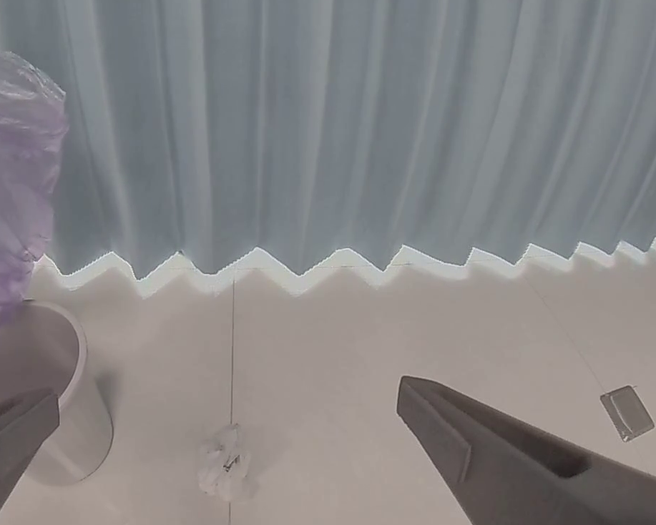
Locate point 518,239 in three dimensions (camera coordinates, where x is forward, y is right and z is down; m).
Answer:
(0.937, 0.491, -0.047)

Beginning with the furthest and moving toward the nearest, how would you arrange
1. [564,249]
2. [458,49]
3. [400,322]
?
[564,249]
[400,322]
[458,49]

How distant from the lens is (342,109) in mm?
652

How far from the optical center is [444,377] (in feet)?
2.438

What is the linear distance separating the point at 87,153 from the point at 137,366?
46.6cm

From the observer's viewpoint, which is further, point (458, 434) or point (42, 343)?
point (42, 343)

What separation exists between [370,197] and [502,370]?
0.455 metres

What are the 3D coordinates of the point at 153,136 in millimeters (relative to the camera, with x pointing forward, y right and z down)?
(645, -338, -247)

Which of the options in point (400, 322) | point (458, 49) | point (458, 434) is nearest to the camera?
point (458, 434)

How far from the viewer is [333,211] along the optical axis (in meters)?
0.805

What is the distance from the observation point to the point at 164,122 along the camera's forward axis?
2.117ft

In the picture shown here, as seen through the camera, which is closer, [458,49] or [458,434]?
[458,434]

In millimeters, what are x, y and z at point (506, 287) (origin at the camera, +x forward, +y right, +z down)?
(937, 456, 69)

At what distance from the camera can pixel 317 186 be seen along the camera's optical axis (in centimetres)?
72.5

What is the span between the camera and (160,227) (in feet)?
2.506

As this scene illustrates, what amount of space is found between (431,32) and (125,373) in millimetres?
839

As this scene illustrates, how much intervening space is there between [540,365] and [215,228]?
2.466 ft

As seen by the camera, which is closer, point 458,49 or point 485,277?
point 458,49

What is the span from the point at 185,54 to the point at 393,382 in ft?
2.309

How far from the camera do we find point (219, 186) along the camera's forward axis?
69.6 cm

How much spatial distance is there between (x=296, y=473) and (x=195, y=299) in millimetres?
427

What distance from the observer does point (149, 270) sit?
79.0 cm

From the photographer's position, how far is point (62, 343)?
475mm
